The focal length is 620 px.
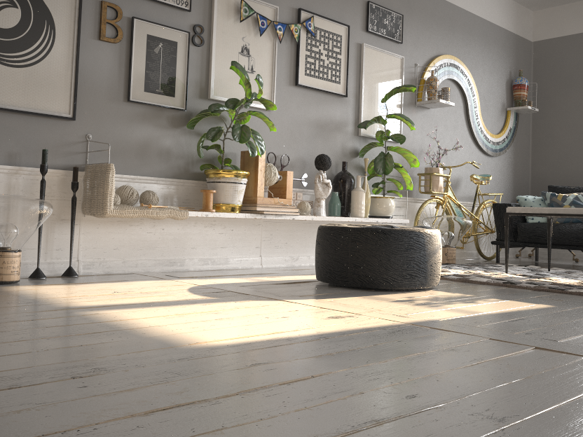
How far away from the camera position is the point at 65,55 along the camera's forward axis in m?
3.52

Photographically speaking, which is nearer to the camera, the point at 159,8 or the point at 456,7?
the point at 159,8

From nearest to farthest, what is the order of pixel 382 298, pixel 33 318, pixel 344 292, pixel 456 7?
pixel 33 318 → pixel 382 298 → pixel 344 292 → pixel 456 7

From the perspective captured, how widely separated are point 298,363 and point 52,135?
248 cm

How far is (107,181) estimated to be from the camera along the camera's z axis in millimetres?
3408

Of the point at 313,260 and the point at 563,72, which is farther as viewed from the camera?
the point at 563,72

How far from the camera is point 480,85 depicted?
21.7 ft

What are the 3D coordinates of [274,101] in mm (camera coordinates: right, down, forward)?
(-128, -873, 4576)

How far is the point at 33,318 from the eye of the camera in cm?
217

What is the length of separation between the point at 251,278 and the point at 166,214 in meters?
0.63

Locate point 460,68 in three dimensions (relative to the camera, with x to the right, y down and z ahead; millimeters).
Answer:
(1734, -1538, 6265)

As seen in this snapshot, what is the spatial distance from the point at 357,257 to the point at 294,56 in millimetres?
2074

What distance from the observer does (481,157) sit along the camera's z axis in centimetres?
665

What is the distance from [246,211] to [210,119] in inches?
26.7

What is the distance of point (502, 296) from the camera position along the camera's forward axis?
3.26 meters

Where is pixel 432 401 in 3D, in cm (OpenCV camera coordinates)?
(30, 39, 134)

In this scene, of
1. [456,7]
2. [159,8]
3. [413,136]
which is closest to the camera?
[159,8]

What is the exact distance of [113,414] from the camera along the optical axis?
1.18 metres

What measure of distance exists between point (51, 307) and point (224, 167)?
2078mm

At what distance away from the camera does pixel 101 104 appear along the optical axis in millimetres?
3702

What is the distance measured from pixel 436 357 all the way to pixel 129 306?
129 cm

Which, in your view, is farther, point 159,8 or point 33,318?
point 159,8

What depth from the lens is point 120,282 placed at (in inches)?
131
